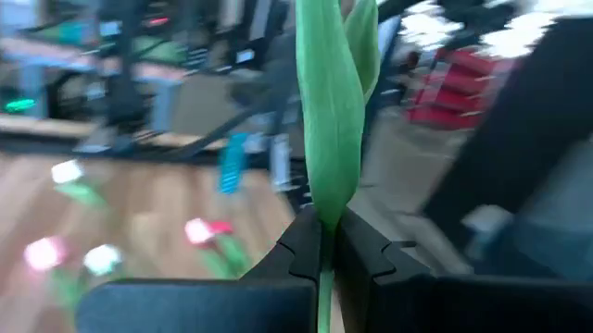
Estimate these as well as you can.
Weighing the spot at pixel (x=105, y=217) against the spot at pixel (x=176, y=71) for camera distance, the nearer is the spot at pixel (x=105, y=217).
Checking the spot at pixel (x=488, y=111) against the spot at pixel (x=551, y=58), the one with less depth is the spot at pixel (x=551, y=58).
As far as I can tell, the spot at pixel (x=410, y=240) is 2.29 metres from the camera.
The depth of the spot at pixel (x=402, y=141) is 4.82 metres.
The distance between the lens and the spot at pixel (x=558, y=176) is 1.57 metres.
